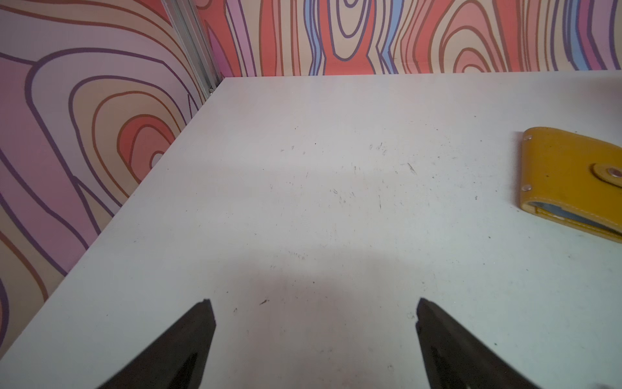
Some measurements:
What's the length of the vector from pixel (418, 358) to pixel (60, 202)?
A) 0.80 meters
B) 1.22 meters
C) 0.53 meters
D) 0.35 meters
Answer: D
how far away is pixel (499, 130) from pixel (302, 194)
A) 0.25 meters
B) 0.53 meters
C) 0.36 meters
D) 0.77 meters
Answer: A
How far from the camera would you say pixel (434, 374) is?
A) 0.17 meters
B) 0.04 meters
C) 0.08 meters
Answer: C
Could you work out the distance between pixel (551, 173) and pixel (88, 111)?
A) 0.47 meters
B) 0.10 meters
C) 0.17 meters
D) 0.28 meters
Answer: A
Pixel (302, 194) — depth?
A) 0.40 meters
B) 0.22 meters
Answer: B
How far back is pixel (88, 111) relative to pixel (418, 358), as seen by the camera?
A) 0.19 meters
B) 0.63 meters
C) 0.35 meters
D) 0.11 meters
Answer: D
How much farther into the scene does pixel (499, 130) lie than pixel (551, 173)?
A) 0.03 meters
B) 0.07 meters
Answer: B
